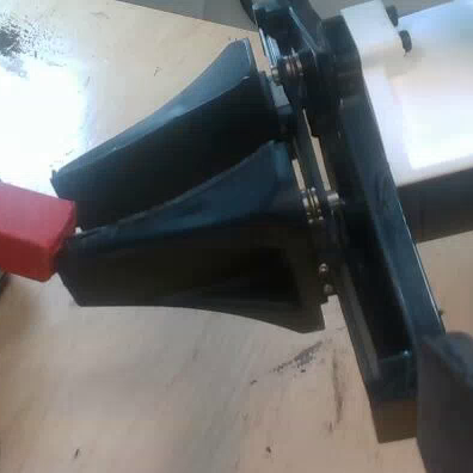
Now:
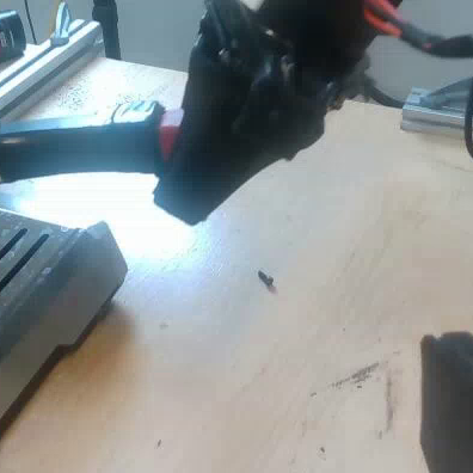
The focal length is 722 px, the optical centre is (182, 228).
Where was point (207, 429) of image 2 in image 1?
[134, 431]
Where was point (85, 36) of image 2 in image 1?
out of view
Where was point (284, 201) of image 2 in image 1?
hidden
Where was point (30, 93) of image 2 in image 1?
out of view
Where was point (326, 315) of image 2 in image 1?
hidden
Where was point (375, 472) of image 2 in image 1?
out of view
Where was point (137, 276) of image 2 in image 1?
hidden
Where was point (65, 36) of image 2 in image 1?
out of view
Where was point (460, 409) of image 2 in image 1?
on the gripper
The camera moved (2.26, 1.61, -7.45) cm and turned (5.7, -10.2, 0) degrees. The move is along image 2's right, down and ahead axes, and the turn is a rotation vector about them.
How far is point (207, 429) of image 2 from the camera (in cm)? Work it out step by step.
In image 1: (134, 431)
Lens distortion: small
With the camera's turn undone = (134, 431) rotated by (-5.7, 10.2, 0) degrees = (264, 512)
Shift in y = 512 - 429 = 83 px
Pixels from centre = 512 - 228 = 284 px
Depth = (focal length · move down - pixels from centre · move ahead) / shift = (722 · 1.61 - 284 · (-7.45)) / 83 = (1162.42 - (-2115.8)) / 83 = 3278.22 / 83 = 39.5 cm
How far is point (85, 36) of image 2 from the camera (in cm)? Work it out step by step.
In image 1: out of view, so can't triangulate
Depth by eye ≈ 74.5 cm
